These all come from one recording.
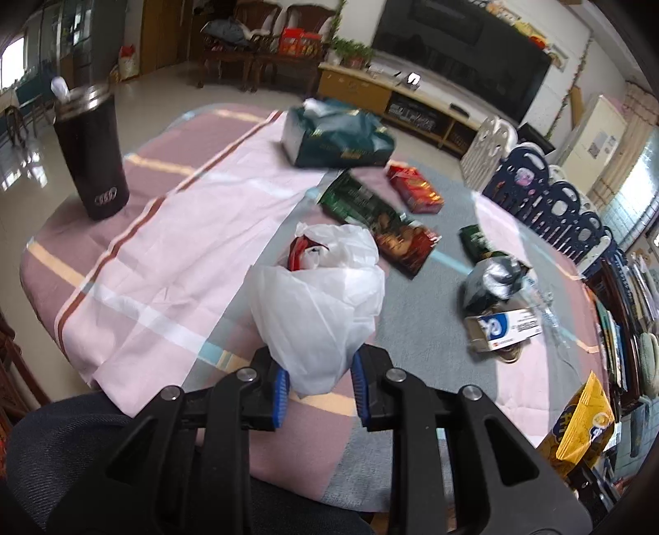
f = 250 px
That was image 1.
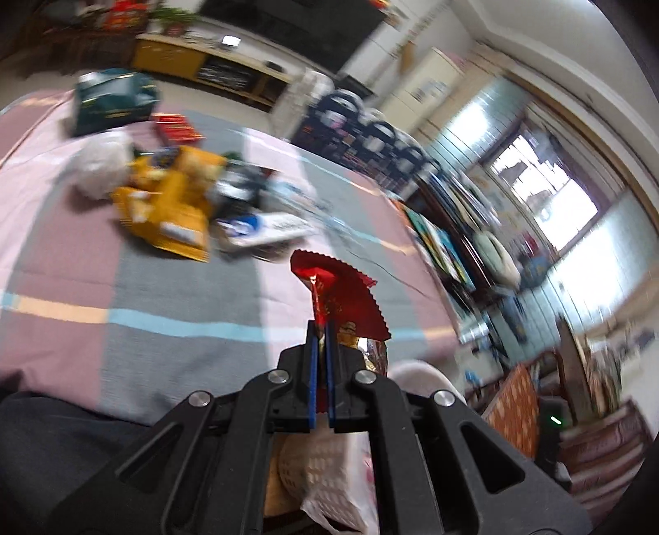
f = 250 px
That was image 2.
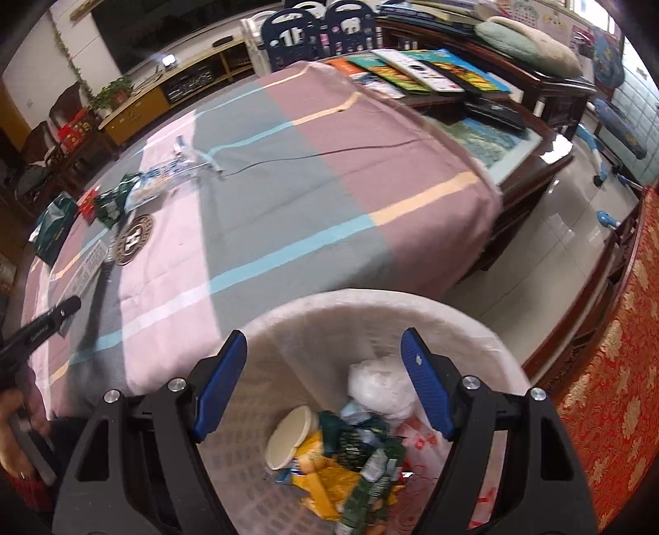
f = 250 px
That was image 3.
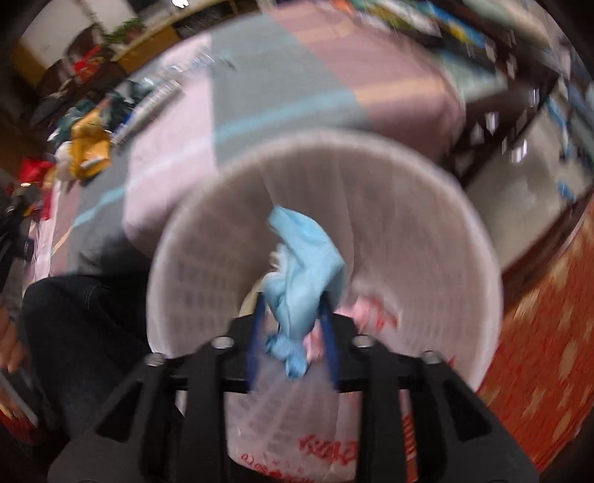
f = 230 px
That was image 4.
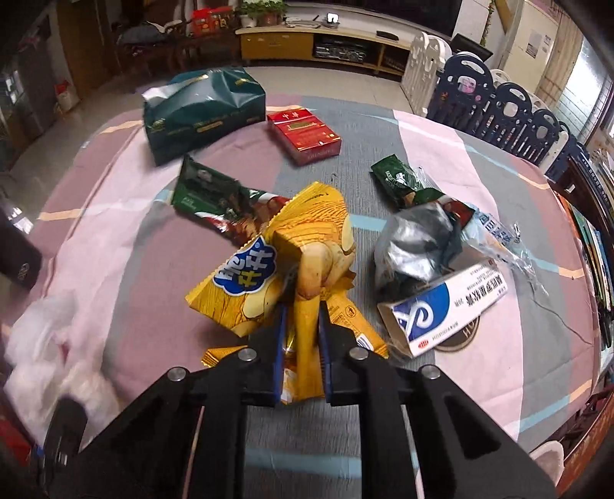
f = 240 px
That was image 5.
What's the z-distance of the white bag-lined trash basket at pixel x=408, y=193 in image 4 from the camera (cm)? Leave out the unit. 17.2
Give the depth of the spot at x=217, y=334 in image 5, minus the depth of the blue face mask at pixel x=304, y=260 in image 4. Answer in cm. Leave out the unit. 3.7
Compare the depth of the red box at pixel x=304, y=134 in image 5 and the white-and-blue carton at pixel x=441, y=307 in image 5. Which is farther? red box
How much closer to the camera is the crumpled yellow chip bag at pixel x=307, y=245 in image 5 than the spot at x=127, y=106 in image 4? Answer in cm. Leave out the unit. 13.9
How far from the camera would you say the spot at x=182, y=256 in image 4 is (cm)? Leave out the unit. 18.2
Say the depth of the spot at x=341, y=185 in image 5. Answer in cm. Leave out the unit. 23.4
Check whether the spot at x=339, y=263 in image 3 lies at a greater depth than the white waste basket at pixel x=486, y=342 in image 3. Yes
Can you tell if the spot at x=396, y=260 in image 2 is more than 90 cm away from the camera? No
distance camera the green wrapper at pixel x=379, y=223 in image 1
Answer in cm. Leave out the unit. 27.1
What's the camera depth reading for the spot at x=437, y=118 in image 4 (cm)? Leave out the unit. 18.9
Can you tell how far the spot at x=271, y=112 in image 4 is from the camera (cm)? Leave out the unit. 21.0
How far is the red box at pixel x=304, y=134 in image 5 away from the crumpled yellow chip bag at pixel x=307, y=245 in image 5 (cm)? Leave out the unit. 19.0
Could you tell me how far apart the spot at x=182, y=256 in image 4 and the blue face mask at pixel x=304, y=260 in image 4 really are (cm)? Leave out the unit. 12.0
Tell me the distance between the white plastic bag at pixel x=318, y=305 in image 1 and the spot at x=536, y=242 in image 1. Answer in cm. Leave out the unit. 60.0
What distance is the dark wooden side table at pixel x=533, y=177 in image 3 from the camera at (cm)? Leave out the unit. 22.4
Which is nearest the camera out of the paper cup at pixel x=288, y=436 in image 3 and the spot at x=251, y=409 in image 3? spot at x=251, y=409 in image 3
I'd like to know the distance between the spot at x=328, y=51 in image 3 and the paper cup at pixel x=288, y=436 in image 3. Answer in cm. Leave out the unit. 173.7
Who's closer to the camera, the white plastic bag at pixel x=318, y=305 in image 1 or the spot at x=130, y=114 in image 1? white plastic bag at pixel x=318, y=305 in image 1
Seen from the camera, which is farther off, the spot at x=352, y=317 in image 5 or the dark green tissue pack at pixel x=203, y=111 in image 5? dark green tissue pack at pixel x=203, y=111 in image 5
